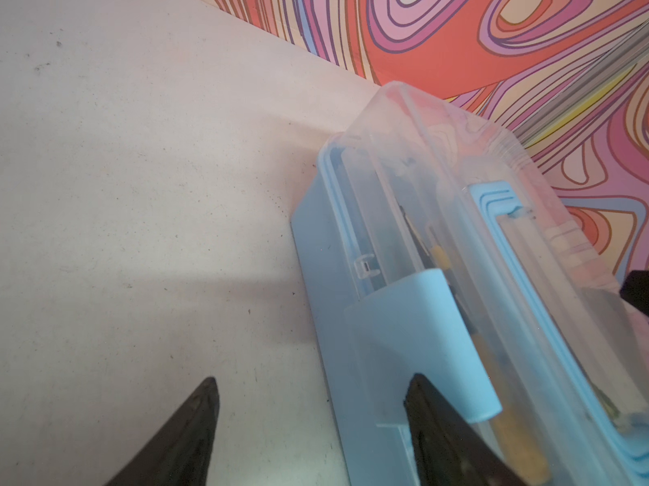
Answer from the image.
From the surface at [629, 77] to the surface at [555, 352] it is 75.4 cm.
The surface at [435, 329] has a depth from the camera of 10.3 cm.
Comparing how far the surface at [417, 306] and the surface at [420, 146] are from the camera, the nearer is the surface at [417, 306].
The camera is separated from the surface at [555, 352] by 10.3 cm.
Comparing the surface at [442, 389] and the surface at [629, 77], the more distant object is the surface at [629, 77].
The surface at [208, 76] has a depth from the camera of 26.7 cm.
